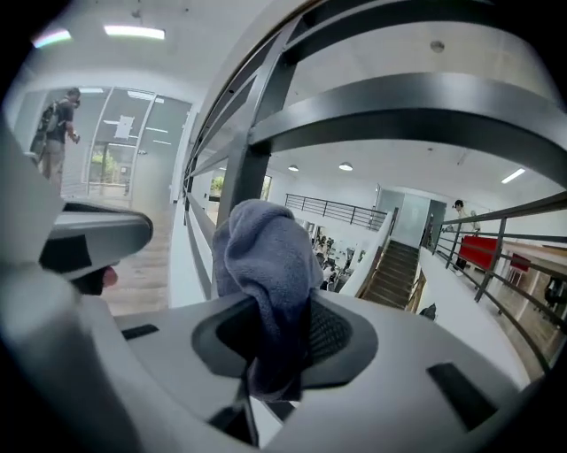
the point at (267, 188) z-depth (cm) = 822
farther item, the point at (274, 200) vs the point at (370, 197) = point at (274, 200)
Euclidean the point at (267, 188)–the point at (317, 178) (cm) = 310
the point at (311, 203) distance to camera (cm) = 768
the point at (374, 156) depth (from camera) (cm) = 495
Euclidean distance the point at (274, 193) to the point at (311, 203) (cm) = 250
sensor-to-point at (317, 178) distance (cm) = 760
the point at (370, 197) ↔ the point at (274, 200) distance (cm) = 559
